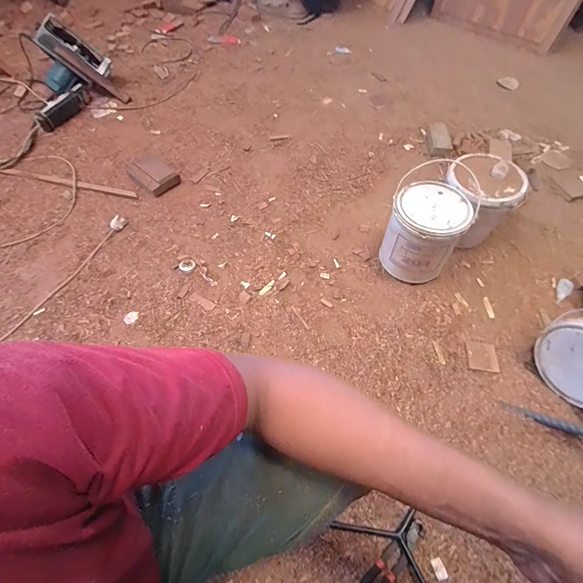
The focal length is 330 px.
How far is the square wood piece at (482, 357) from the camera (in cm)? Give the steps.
Opposite edges: (466, 357), (497, 357)
True size ~ 7.1 cm
Size in the image = 497 - 466 = 31 px
Depth = focal length * true size / size in the image = 330 * 7.1 / 31 = 75.6 cm
